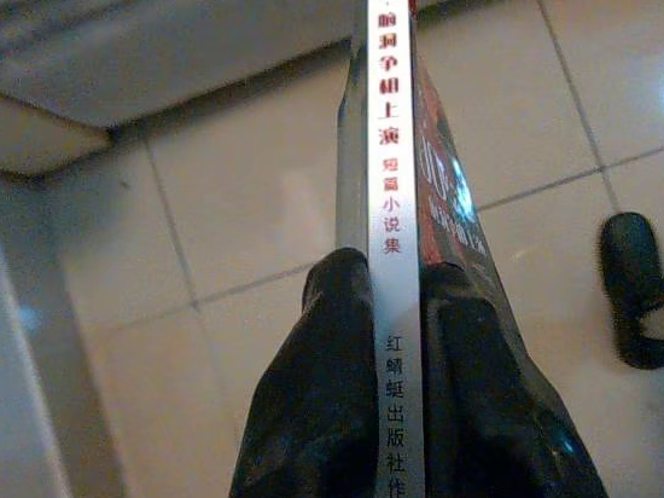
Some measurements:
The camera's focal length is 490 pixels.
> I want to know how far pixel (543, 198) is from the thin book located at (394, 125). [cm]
57.1 cm
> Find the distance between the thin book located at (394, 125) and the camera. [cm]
9.6 cm
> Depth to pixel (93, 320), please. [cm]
72.7 cm
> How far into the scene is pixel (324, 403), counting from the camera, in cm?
6.3 cm
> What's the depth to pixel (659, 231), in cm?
57.7 cm
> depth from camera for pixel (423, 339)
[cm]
8.0 cm
